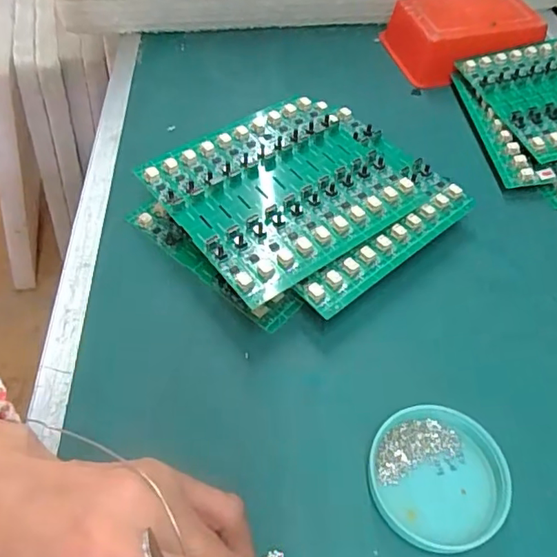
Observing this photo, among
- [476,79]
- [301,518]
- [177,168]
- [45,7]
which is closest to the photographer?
[301,518]

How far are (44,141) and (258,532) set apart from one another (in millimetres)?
874

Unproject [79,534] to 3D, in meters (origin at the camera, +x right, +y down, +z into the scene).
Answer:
(-0.068, 0.087, 0.195)

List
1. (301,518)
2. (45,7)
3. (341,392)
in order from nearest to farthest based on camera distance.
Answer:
1. (301,518)
2. (341,392)
3. (45,7)

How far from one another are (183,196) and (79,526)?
200mm

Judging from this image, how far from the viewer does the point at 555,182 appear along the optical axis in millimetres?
388

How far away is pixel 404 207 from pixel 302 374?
124 millimetres

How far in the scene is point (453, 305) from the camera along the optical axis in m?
0.34

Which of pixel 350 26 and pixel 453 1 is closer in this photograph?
pixel 453 1

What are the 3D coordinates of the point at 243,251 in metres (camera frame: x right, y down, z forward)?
(-0.020, -0.017, 0.319)

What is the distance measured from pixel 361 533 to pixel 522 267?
0.650 ft

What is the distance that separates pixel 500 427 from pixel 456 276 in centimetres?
9.9

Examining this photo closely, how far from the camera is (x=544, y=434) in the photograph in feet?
0.95

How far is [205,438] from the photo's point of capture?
0.937 ft

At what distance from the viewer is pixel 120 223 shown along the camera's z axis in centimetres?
37.5

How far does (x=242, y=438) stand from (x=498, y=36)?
15.59 inches

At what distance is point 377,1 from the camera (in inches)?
20.27

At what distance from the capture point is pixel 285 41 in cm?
51.9

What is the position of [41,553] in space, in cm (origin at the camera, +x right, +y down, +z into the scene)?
(-8.1, 9.4, 19.6)

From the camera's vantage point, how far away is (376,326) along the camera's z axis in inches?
12.88

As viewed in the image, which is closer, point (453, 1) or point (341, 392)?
point (341, 392)

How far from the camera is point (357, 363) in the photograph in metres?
0.31

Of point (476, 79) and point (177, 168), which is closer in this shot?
point (177, 168)
